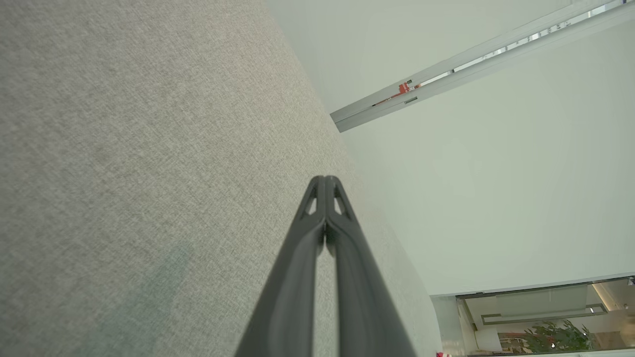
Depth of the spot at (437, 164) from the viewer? Roughly 76.6cm.
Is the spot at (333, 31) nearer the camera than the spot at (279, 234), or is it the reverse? That would be the spot at (279, 234).
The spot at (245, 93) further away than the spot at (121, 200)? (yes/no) Yes
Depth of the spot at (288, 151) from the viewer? Its depth is about 26.5cm.
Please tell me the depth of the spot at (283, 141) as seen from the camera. The spot at (283, 141) sits about 26.1cm away.
